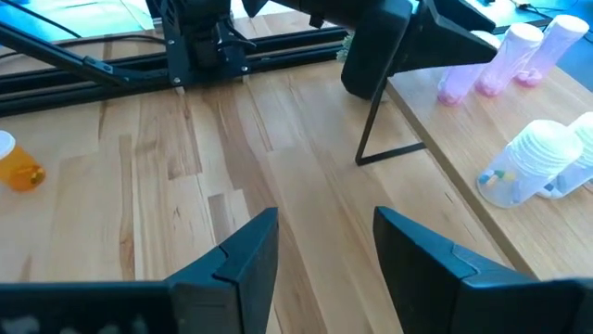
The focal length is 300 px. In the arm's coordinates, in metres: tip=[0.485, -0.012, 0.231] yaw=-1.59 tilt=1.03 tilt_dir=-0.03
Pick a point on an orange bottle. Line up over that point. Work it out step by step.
Orange bottle: pixel (21, 171)
Going straight down, the gripper lands: below the image
Offset right in the image ≈ -0.338 m
Offset up in the image ≈ 0.160 m
Image right, in the arm's axes = (cos(yaw), sin(yaw)) = (cos(-1.59), sin(-1.59)) = (-0.019, -1.000)
Image up, in the arm's axes = (-sin(yaw), cos(yaw)) = (1.000, -0.019)
Move = offset right × image right + offset up × image up = -0.338 × (-0.019, -1.000) + 0.160 × (1.000, -0.019) = (0.166, 0.335) m
Target = tip + move = (0.485, -0.012) + (0.166, 0.335) = (0.651, 0.323) m
Length of the move = √(0.166² + 0.335²) = 0.374 m
Lined up before moving (within 0.02 m)? 0.374 ≥ 0.02, so no
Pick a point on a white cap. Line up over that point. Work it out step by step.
White cap: pixel (6, 139)
Going straight down, the gripper lands: below the image
Offset right in the image ≈ -0.334 m
Offset up in the image ≈ 0.174 m
Image right, in the arm's axes = (cos(yaw), sin(yaw)) = (cos(-1.59), sin(-1.59)) = (-0.019, -1.000)
Image up, in the arm's axes = (-sin(yaw), cos(yaw)) = (1.000, -0.019)
Move = offset right × image right + offset up × image up = -0.334 × (-0.019, -1.000) + 0.174 × (1.000, -0.019) = (0.180, 0.331) m
Target = tip + move = (0.485, -0.012) + (0.180, 0.331) = (0.665, 0.319) m
Length of the move = √(0.180² + 0.331²) = 0.377 m
Lined up before moving (within 0.02 m)? 0.377 ≥ 0.02, so no
